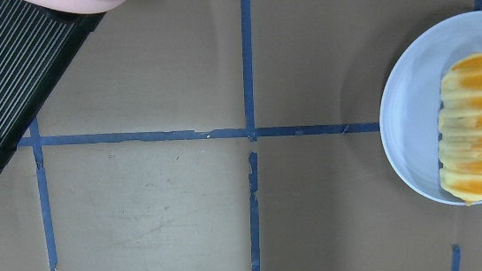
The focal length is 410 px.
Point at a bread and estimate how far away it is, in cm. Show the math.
Position in the image: (476, 126)
Edge pixels: (474, 53), (474, 202)
Apparent span = 202 - 53 = 149 px
Actual span: about 14.9 cm
Distance = focal length * actual span / apparent span = 410 * 14.9 / 149 = 41.0 cm
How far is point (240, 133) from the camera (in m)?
0.453
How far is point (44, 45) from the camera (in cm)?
41.3
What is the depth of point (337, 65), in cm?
43.7
